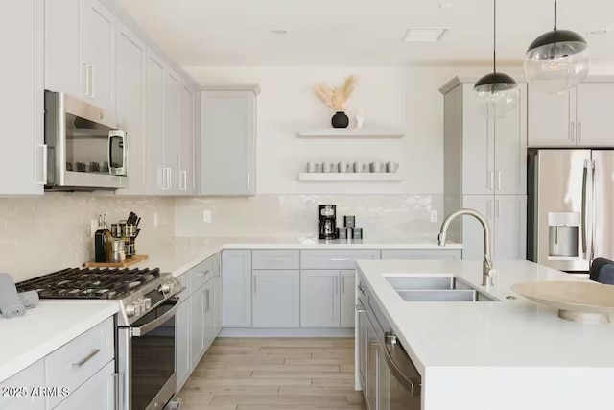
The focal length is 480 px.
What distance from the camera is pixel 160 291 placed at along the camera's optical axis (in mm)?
2516

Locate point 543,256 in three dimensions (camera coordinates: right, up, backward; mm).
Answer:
(2092, -458, -4289)

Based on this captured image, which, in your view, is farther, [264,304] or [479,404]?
[264,304]

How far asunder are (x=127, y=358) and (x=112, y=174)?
991 mm

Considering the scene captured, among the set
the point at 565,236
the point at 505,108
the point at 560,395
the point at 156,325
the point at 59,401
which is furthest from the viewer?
the point at 565,236

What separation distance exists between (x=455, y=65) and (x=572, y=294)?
3.51m

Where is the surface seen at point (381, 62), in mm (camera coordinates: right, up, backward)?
(740, 1414, -4828)

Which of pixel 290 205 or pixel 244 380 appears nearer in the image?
pixel 244 380

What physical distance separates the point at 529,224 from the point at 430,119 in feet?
4.64

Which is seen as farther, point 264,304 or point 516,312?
point 264,304

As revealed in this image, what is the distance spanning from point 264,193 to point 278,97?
3.29 ft

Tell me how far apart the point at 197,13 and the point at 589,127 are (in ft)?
11.7

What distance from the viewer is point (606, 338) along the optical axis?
4.84 feet

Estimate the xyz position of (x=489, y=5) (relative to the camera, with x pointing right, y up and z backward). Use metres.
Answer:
(1.26, 1.38, -3.35)

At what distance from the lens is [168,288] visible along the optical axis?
8.50 ft

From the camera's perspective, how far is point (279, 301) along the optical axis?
4438 mm

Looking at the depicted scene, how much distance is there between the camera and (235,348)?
13.8ft

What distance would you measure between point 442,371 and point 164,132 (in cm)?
299

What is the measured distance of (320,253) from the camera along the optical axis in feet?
14.4

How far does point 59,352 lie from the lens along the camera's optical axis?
1.56 meters

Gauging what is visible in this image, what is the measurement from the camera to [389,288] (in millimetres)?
2232

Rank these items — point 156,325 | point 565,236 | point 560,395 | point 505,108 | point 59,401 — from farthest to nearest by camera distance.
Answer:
point 565,236 → point 505,108 → point 156,325 → point 59,401 → point 560,395

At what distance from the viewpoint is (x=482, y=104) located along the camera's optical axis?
3146 mm
